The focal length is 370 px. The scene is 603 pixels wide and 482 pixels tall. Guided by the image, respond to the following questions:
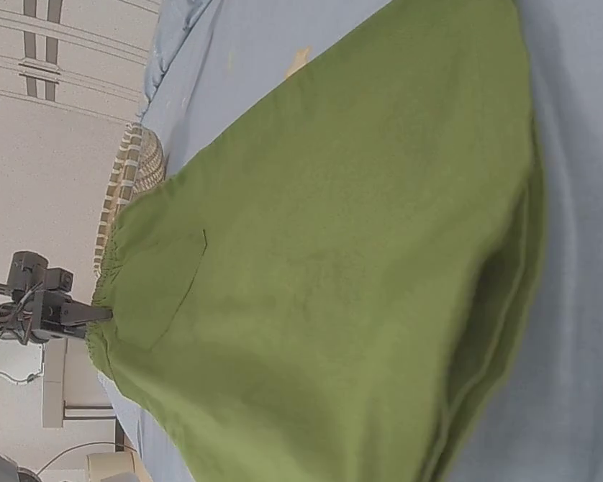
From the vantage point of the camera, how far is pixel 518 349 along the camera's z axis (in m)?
0.101

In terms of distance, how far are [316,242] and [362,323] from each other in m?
0.054

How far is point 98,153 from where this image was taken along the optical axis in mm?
2723

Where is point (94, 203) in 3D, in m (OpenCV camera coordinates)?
(-1.645, -0.339, 2.852)

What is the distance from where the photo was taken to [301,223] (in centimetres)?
19.4

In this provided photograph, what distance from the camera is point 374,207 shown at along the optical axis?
15.3 cm

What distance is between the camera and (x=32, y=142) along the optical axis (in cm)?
242.9

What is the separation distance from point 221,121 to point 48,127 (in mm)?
2712

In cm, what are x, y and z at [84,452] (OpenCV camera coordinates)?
(-219.3, 193.9, 301.5)

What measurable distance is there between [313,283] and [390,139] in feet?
0.237

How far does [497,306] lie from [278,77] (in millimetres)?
285

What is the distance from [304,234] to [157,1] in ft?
5.449

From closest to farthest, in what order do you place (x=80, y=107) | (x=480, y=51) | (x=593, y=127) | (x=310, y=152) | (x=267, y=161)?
(x=593, y=127) < (x=480, y=51) < (x=310, y=152) < (x=267, y=161) < (x=80, y=107)

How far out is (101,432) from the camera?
3.140 meters

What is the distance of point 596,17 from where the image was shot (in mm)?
102

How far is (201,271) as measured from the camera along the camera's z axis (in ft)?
0.979

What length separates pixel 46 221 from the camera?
2.769 metres

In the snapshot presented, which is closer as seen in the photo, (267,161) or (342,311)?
(342,311)

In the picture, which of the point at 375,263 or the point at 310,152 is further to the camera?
the point at 310,152

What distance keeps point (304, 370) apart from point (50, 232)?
3.384 meters

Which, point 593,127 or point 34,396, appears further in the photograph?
point 34,396

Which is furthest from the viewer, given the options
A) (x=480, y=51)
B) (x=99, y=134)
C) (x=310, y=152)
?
(x=99, y=134)

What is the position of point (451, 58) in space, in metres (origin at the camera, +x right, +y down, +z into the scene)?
(0.057, -0.075, 0.138)
